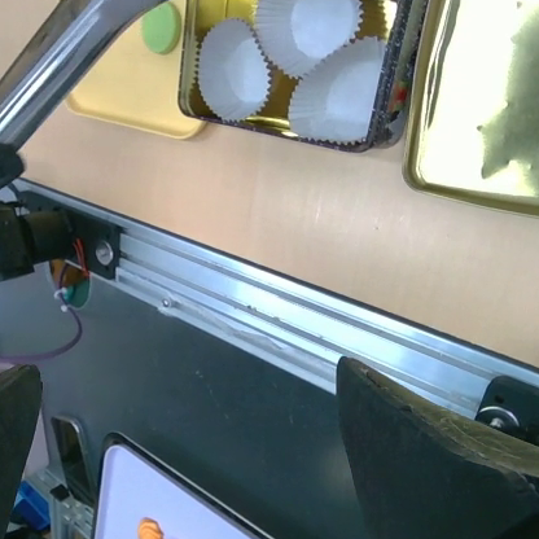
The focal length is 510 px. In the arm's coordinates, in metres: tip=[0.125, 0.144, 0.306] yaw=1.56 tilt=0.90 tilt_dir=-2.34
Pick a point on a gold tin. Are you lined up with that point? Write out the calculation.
Gold tin: at (511, 132)
Spot straight below the gripper: (475, 239)
Error right in the image ≈ 0.013 m
Error up in the image ≈ 0.070 m
Image right, in the arm's axes = (cos(yaw), sin(yaw)) = (cos(1.56), sin(1.56)) = (0.011, 1.000)
Image up, in the arm's axes = (-sin(yaw), cos(yaw)) = (-1.000, 0.011)
Move = error right × image right + error up × image up = 0.013 × (0.011, 1.000) + 0.070 × (-1.000, 0.011) = (-0.070, 0.014) m
Target = tip + move = (0.125, 0.144) + (-0.070, 0.014) = (0.055, 0.158) m
Length of the move = √((-0.070)² + 0.014²) = 0.071 m
Lined up (within 0.02 m)? 0.071 ≥ 0.02, so no
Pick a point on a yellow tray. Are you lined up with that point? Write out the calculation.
Yellow tray: at (128, 88)
Spot straight below the gripper: (475, 239)
Error right in the image ≈ -0.336 m
Error up in the image ≈ 0.120 m
Image right, in the arm's axes = (cos(yaw), sin(yaw)) = (cos(1.56), sin(1.56)) = (0.011, 1.000)
Image up, in the arm's axes = (-sin(yaw), cos(yaw)) = (-1.000, 0.011)
Move = error right × image right + error up × image up = -0.336 × (0.011, 1.000) + 0.120 × (-1.000, 0.011) = (-0.124, -0.335) m
Target = tip + move = (0.125, 0.144) + (-0.124, -0.335) = (0.001, -0.191) m
Length of the move = √((-0.124)² + (-0.335)²) = 0.357 m
Lined up (within 0.02 m)? 0.357 ≥ 0.02, so no
